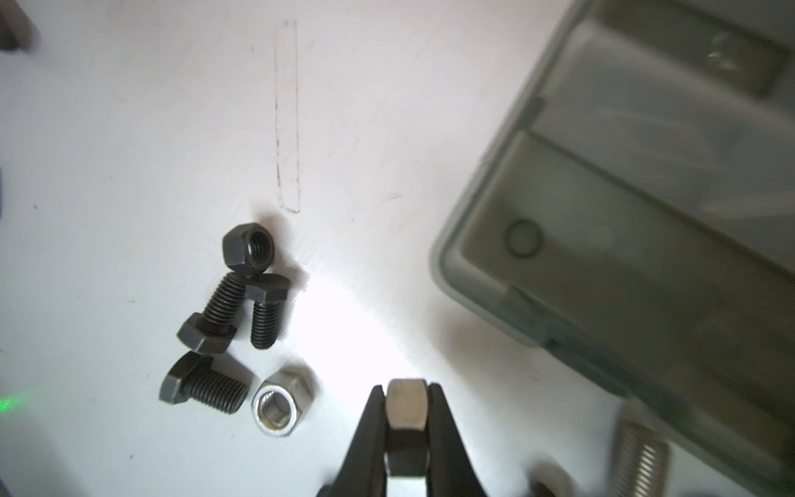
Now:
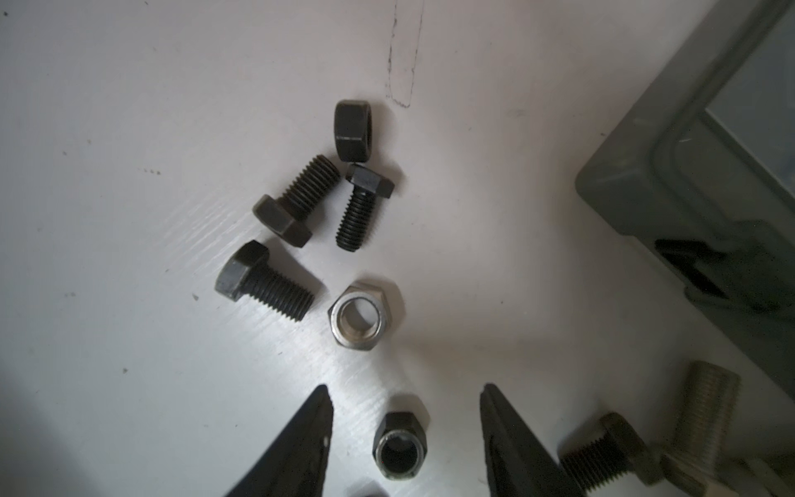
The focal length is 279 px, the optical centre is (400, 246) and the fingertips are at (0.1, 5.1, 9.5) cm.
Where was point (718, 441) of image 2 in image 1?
out of view
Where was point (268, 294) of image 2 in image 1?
[202, 395]
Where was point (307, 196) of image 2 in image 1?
[219, 312]
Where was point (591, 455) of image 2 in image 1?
out of view
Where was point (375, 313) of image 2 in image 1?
[288, 402]
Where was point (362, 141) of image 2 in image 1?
[245, 263]
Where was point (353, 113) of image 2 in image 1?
[234, 243]
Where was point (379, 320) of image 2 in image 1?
[293, 407]
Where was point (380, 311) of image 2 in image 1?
[292, 400]
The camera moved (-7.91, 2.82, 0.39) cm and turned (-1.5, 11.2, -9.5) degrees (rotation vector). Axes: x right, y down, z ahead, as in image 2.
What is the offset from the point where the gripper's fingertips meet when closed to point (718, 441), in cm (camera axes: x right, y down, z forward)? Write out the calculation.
Match in image 1: out of view, so can't triangulate
Estimated depth ≈ 11.9 cm
Right of the camera ≈ 13.6 cm
Down from the camera ≈ 7.8 cm
Offset = (right, down, depth) − fingertips = (13.6, 7.8, 11.9) − (0.1, 5.1, 9.5) = (13.5, 2.7, 2.4) cm
Between the fingers? no
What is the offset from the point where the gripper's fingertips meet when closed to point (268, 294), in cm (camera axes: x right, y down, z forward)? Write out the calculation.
Match in image 1: (202, 395)
Lens distortion: small
Corrected for the turn = (202, 395) rotated by (1.5, -11.2, 9.5) degrees = (82, 368)
Parallax in x = 82 − 268 = -186 px
Pixels from centre = 82 − 400 = -318 px
Depth = (focal length × move right − pixels from centre × move ahead) ÷ parallax = (279 × (-7.91) − (-318) × 0.39) ÷ (-186) = (-2206.89 − (-124.02)) ÷ (-186) = -2082.87 ÷ (-186) = 11.2 cm
Right of the camera = (x − centre x) × depth ÷ focal length = (268 − 400) × 11.2 ÷ 279 = -5.3 cm
Down from the camera = (y − centre y) × depth ÷ focal length = (294 − 246) × 11.2 ÷ 279 = 1.9 cm
Offset = (right, down, depth) − fingertips = (-5.3, 1.9, 11.2) − (0.1, 5.1, 9.5) = (-5.4, -3.2, 1.7) cm
Between the fingers? no
